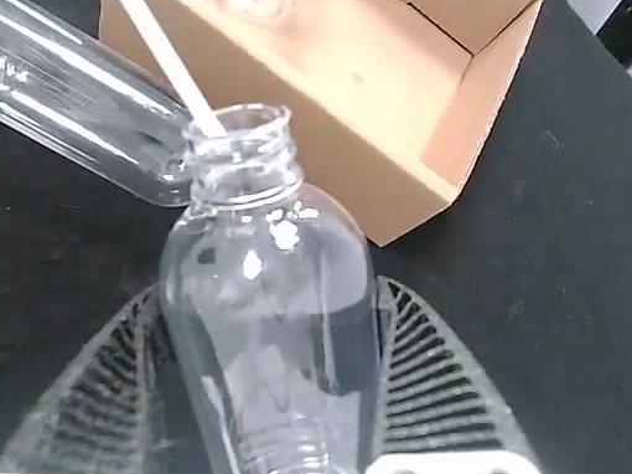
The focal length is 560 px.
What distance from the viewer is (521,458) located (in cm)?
8.4

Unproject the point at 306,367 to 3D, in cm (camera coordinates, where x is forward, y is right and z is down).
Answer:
(11.1, -0.2, 2.6)

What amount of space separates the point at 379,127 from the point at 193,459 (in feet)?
0.584

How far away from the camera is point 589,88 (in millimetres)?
366

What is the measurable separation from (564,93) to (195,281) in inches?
12.40

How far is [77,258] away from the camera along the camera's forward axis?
199 millimetres

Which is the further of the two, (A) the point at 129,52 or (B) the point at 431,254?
(B) the point at 431,254

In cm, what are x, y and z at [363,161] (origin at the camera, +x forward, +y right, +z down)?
(21.5, 1.8, -2.9)

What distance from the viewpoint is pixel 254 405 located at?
111mm

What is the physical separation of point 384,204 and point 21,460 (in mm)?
169

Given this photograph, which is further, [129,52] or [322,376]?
[129,52]

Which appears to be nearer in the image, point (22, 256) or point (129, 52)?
point (22, 256)

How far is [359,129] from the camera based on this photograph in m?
0.205

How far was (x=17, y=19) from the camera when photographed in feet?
0.607

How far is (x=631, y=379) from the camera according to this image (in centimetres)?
28.9

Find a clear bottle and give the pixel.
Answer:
(263, 309)

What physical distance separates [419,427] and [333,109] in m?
0.136

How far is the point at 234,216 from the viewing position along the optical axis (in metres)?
0.105
